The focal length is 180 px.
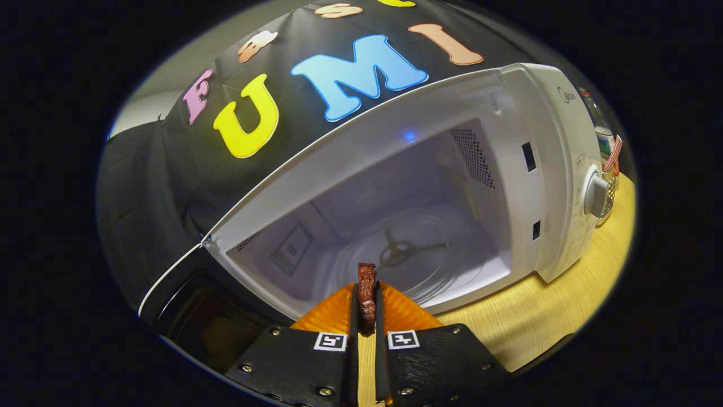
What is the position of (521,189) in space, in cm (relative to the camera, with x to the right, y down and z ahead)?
(10.3, -1.7, 9.1)

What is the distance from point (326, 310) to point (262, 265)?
0.15 metres

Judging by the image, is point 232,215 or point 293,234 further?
point 293,234

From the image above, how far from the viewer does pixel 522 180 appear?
0.286 ft

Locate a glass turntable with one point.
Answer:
(430, 254)

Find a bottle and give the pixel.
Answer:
(600, 127)

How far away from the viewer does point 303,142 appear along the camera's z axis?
1.643 ft

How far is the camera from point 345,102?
0.44 m

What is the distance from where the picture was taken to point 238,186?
21.98 inches

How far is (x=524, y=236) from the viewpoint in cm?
10.9

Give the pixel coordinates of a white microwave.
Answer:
(556, 169)

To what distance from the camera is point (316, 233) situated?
1.191ft

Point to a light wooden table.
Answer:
(565, 316)

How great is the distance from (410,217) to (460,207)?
0.10m

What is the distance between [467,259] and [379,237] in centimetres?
18.5

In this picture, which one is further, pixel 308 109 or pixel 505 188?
pixel 308 109

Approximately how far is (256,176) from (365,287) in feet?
1.99

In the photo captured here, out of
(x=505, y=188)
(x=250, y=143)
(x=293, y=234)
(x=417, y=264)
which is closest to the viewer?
(x=505, y=188)

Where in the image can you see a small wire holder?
(612, 187)

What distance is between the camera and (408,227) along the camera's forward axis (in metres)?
0.33

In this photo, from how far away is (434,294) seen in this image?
17.9cm

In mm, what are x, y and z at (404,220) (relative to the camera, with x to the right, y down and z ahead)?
(72, 20, 352)
